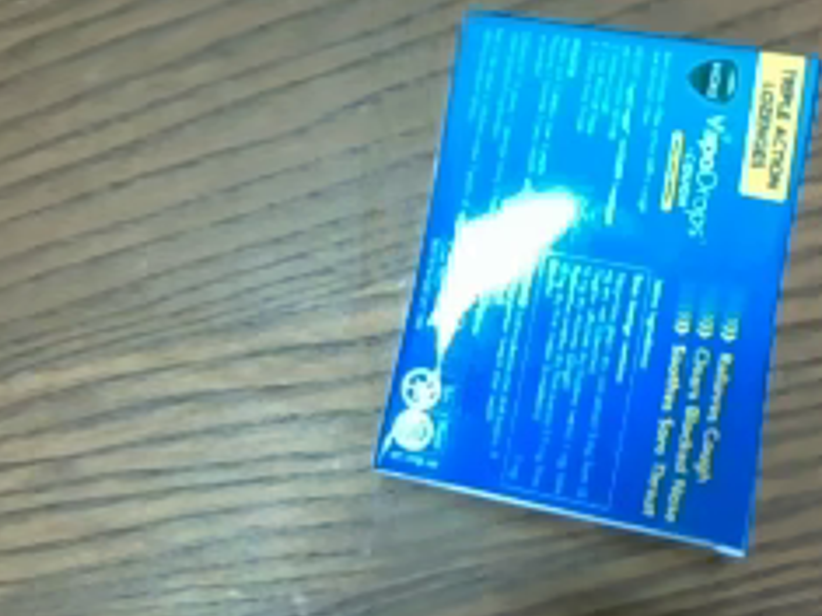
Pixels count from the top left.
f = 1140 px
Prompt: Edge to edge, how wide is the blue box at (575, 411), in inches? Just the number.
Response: 3.1

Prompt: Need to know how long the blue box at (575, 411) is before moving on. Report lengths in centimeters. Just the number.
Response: 11.1

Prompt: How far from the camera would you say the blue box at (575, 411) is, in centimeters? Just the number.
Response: 25.7

